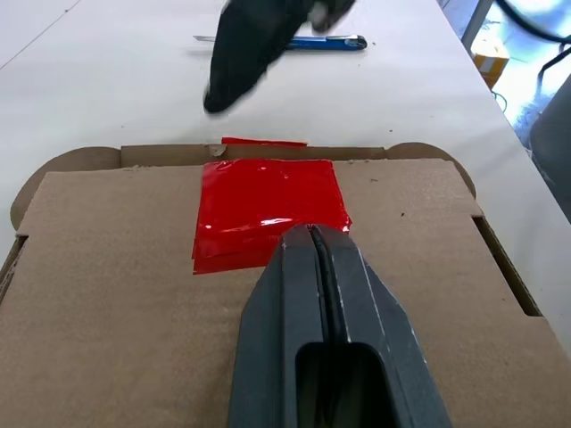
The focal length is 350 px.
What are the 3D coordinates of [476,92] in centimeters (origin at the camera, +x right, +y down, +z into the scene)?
(17.1, -11.0, 31.0)

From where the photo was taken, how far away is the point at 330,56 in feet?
1.091

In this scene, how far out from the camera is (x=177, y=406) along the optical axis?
7.7cm

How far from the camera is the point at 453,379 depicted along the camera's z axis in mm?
85

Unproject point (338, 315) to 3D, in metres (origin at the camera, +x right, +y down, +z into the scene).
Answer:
(0.009, 0.017, 0.061)

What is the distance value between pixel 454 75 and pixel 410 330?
1.092 ft

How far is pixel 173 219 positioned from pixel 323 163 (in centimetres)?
5.7

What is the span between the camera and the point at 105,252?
0.346ft

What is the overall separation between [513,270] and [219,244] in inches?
3.57

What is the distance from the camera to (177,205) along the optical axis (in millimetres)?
118

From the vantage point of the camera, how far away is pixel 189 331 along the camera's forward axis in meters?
0.089

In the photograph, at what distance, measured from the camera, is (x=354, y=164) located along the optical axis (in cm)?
13.6

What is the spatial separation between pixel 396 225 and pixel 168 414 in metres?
0.085

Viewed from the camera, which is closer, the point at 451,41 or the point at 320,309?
the point at 320,309

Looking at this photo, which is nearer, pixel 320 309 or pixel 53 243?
pixel 320 309

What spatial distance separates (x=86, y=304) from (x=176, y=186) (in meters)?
0.048

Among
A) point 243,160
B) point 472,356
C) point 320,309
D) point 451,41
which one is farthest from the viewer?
point 451,41

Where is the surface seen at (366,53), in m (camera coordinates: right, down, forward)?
(0.079, -0.158, 0.340)

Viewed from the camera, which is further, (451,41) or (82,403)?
(451,41)

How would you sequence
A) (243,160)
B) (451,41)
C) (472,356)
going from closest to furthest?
(472,356) → (243,160) → (451,41)

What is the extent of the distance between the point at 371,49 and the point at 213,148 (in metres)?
0.259

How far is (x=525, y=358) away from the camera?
8.9cm

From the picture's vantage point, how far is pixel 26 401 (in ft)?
0.255
